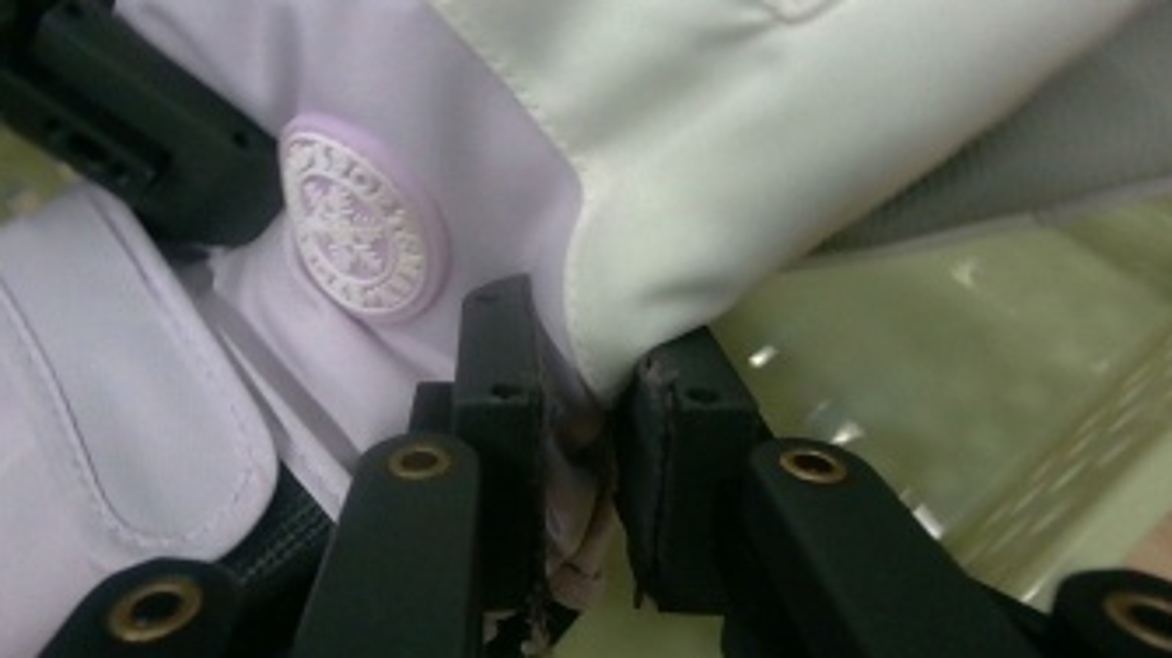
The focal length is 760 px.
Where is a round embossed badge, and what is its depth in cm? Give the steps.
Pixel: (369, 243)
Edge pixels: (280, 150), (428, 299)
Apparent size = √((428 − 280)² + (299 − 150)²) = 210 px
Actual size ≈ 2.6 cm
Distance from the camera = focal length × actual size ÷ apparent size = 760 × 2.6 ÷ 210 = 9.4 cm
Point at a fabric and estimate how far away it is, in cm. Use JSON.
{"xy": [596, 89], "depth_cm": 8.2}
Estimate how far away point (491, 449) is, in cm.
7.3
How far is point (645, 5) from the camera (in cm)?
7.7
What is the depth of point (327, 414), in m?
0.092
